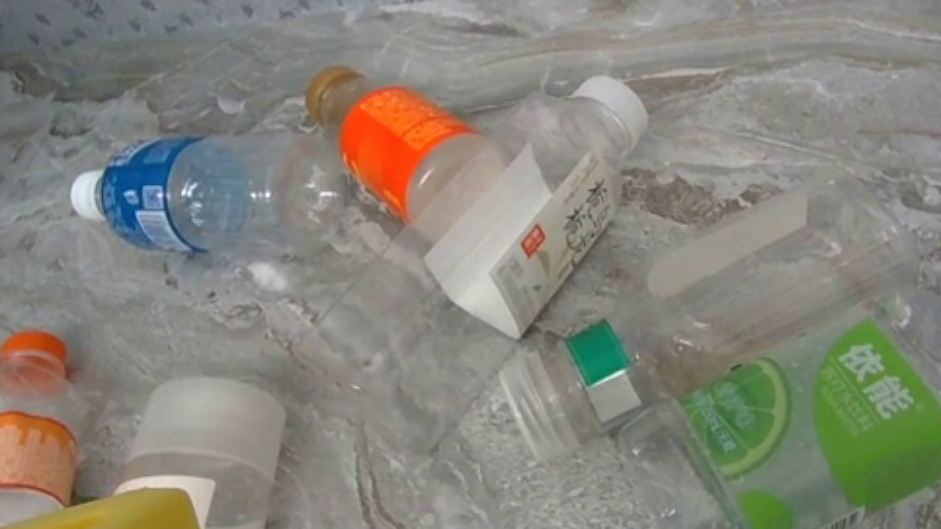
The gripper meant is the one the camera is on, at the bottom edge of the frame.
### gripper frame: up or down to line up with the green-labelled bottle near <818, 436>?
Down.

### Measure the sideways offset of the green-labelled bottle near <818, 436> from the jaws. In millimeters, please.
Right by 79 mm.

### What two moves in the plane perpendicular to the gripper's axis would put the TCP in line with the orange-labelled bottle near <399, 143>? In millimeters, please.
Left by 82 mm, then down by 48 mm.

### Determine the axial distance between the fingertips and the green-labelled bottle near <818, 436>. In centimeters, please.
12.0 cm.

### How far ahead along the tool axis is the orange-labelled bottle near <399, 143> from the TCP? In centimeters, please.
28.6 cm.

